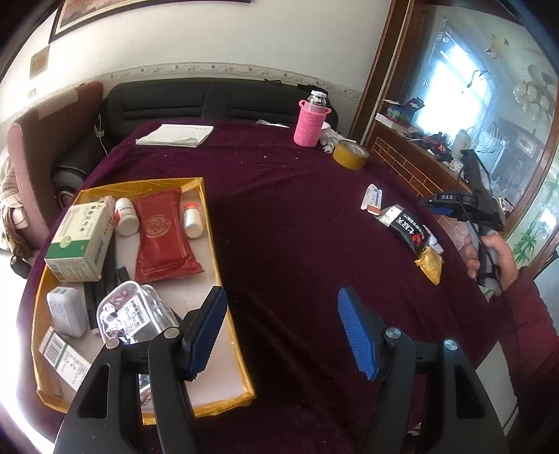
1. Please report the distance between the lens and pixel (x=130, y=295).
Approximately 0.157 m
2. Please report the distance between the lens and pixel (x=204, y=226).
Approximately 0.279 m
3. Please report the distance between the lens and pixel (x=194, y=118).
Approximately 1.241 m
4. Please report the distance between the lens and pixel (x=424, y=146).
Approximately 1.005 m
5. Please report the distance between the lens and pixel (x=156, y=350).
Approximately 0.060 m
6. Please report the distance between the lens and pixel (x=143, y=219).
Approximately 0.245 m
